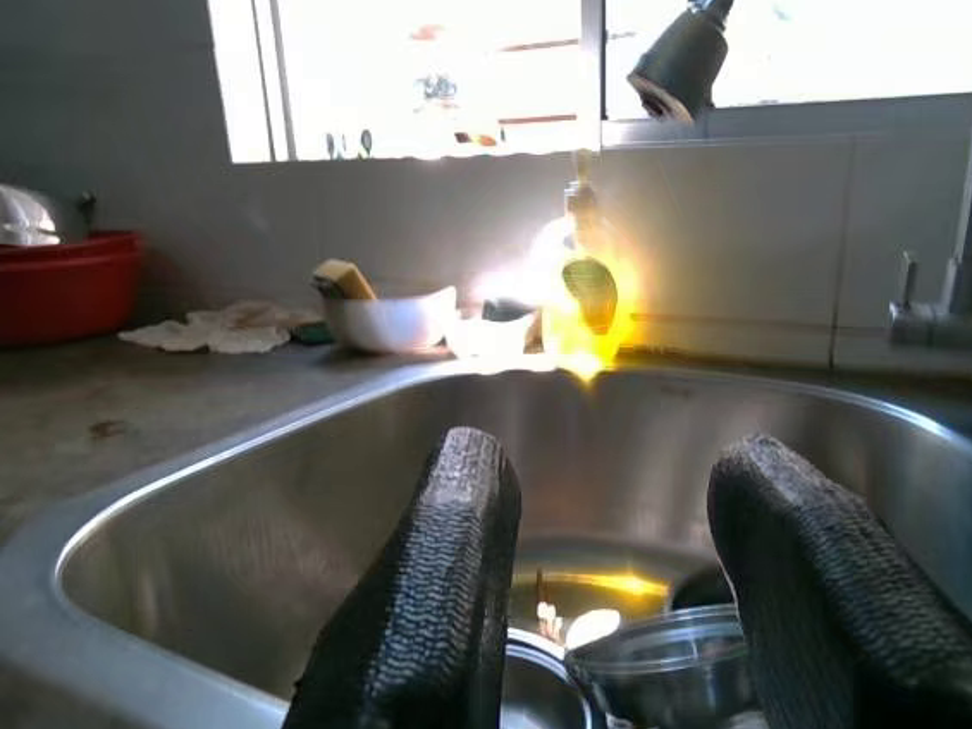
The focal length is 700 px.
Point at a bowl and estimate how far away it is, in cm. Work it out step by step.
Pixel: (387, 324)
Opposite edges: (331, 328), (452, 316)
Apparent span = sqrt((452 - 331)^2 + (328 - 316)^2) = 122 px
Actual span: about 12.1 cm
Distance from the camera = focal length * actual span / apparent span = 700 * 12.1 / 122 = 69.4 cm
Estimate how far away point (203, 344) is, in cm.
75.9
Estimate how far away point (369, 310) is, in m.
0.669
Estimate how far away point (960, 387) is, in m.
0.550
